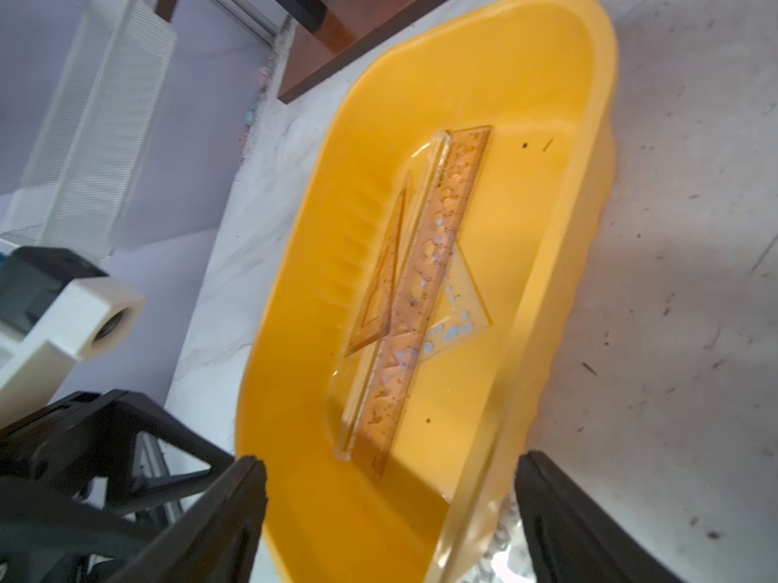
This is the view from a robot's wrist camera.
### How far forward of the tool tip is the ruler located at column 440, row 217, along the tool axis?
The ruler located at column 440, row 217 is 15.1 centimetres ahead.

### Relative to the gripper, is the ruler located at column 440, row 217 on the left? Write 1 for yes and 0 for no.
0

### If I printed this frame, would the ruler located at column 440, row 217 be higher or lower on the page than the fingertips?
In the frame, the ruler located at column 440, row 217 appears higher than the fingertips.

